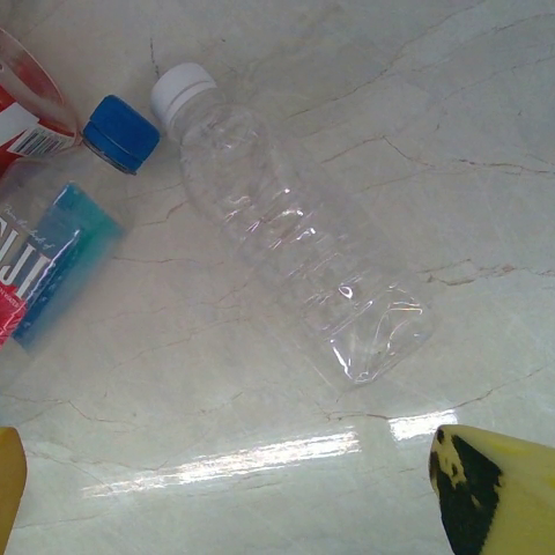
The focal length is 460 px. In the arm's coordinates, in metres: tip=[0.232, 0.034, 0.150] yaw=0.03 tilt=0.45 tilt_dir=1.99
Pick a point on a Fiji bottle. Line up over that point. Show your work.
Fiji bottle: at (16, 289)
Going straight down, the gripper lands at: (274, 336)
Error right in the image ≈ -0.107 m
Error up in the image ≈ 0.027 m
Image right, in the arm's axes = (cos(yaw), sin(yaw)) = (cos(0.03), sin(0.03)) = (1.000, 0.030)
Image up, in the arm's axes = (-sin(yaw), cos(yaw)) = (-0.030, 1.000)
Move = error right × image right + error up × image up = -0.107 × (1.000, 0.030) + 0.027 × (-0.030, 1.000) = (-0.108, 0.024) m
New position = tip + move = (0.232, 0.034) + (-0.108, 0.024) = (0.124, 0.058) m
Length of the move = √((-0.108)² + 0.024²) = 0.111 m
Lined up before the move (within 0.02 m)? 0.111 ≥ 0.02, so no
